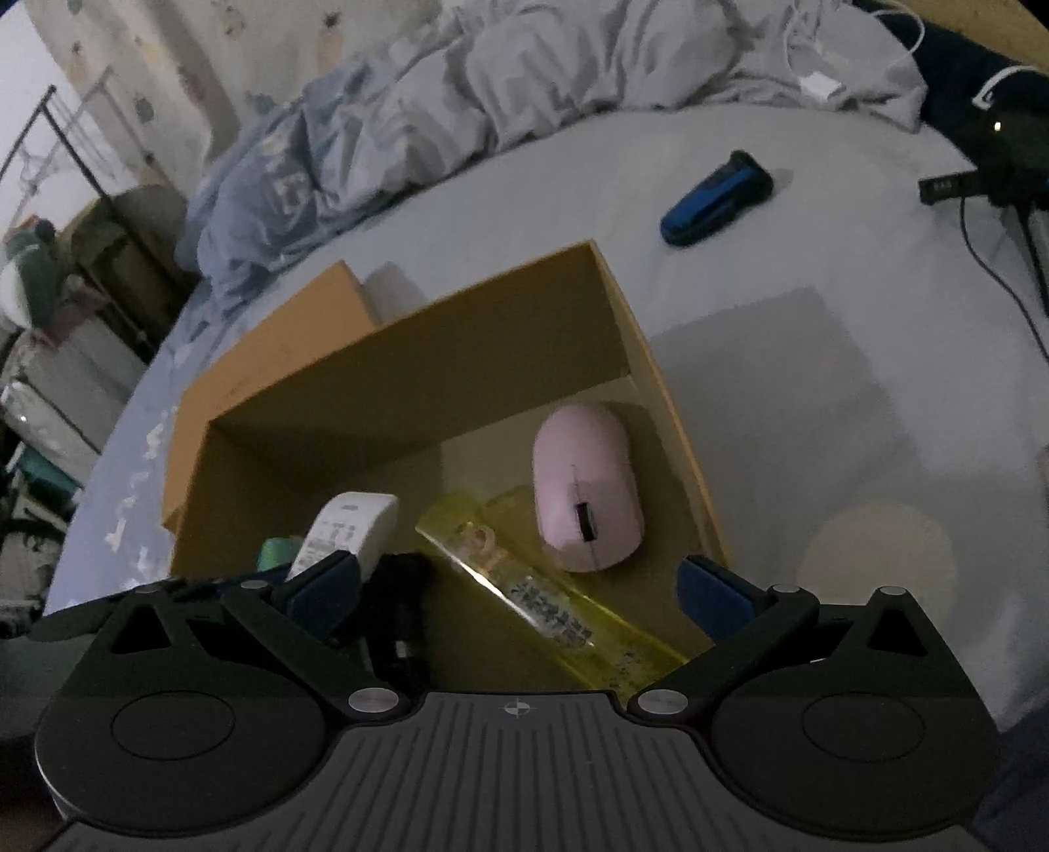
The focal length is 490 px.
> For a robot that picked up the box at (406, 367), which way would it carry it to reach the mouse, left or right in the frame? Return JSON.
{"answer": "right"}
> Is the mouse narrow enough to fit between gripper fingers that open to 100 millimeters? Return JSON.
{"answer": true}
